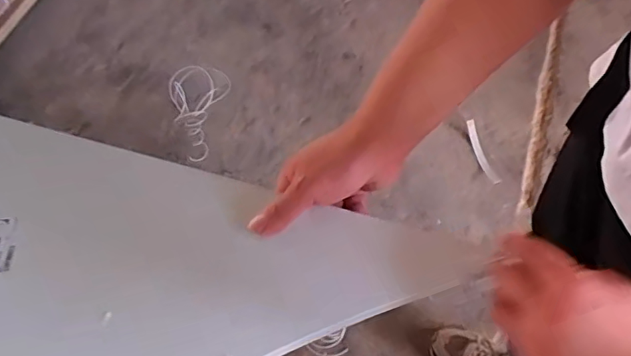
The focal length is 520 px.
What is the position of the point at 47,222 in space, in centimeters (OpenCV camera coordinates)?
(-27.1, 4.5, 52.9)

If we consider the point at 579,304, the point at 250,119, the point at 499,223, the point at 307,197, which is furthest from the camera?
the point at 250,119

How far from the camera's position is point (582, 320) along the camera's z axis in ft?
1.148

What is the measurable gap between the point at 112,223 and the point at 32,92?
1247 millimetres

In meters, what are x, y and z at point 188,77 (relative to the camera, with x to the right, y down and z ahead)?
(-0.402, -0.315, 1.652)

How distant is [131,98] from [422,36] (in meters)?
1.416

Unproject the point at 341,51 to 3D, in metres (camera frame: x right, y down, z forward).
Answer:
(0.091, -0.433, 1.799)

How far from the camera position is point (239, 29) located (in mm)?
1840

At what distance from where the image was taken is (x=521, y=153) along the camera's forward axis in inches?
60.08

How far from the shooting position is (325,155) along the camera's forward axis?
1.429ft

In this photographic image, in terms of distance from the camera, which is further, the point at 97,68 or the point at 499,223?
the point at 97,68

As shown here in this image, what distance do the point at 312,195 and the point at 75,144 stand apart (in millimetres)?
254

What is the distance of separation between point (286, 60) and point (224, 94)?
26.4 cm

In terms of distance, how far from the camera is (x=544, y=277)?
0.382 meters

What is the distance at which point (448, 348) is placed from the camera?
1.183m

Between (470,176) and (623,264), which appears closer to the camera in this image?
(623,264)

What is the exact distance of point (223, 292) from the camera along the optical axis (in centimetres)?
44.9

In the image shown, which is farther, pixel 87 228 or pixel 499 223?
pixel 499 223

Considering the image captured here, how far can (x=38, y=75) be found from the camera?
5.380ft

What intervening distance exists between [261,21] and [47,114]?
0.780m

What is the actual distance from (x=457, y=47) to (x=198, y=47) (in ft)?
4.915

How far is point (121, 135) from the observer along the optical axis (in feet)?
5.112

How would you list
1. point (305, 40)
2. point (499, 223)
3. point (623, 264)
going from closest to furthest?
point (623, 264), point (499, 223), point (305, 40)
